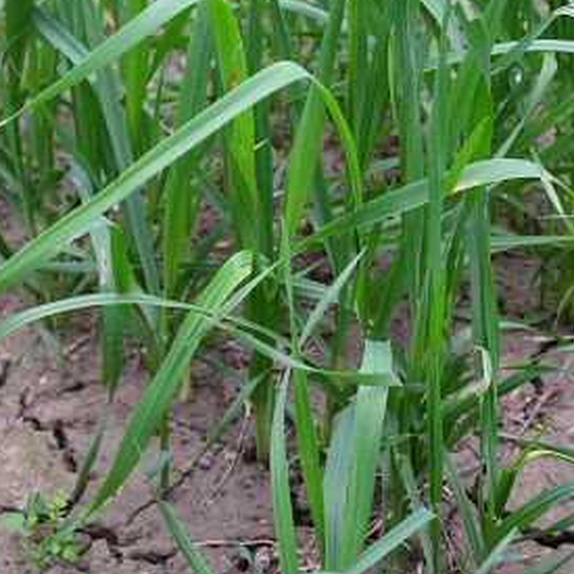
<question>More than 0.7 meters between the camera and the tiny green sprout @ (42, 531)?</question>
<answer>Yes</answer>
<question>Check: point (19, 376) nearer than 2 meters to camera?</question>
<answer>Yes</answer>
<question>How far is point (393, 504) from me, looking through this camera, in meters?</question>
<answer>1.21</answer>
